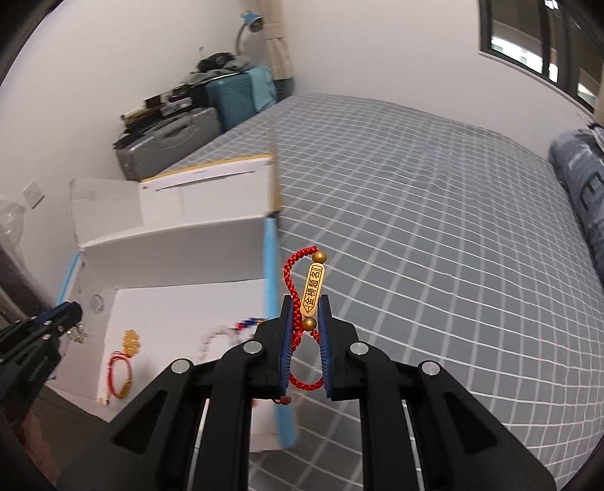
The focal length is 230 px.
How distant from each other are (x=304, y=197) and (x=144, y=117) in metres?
0.81

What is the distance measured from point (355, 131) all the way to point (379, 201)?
1.464 ft

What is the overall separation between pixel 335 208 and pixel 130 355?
0.46m

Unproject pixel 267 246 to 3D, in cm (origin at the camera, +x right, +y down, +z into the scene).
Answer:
(-4.1, 0.0, 22.9)

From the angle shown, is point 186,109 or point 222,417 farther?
point 186,109

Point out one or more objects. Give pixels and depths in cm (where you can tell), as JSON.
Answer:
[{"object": "grey checked sheet", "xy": [434, 212], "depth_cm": 45.8}, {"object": "red cord bracelet", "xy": [298, 276]}, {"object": "box", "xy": [181, 242], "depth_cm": 26.6}, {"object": "blue pillow", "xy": [578, 178]}]

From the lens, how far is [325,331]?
9.0 centimetres

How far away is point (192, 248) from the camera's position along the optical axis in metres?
0.28

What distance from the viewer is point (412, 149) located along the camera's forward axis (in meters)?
0.69

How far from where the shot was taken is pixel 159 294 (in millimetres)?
323

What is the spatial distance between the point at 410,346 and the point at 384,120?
87.0 centimetres

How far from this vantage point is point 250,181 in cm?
46.5

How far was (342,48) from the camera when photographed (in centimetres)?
82.9

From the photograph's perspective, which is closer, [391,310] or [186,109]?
[391,310]

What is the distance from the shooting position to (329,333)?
87 millimetres

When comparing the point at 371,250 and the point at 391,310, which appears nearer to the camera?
the point at 391,310

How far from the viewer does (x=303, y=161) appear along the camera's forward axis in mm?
636

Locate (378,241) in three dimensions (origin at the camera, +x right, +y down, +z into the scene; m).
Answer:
(0.122, -0.007, 0.395)
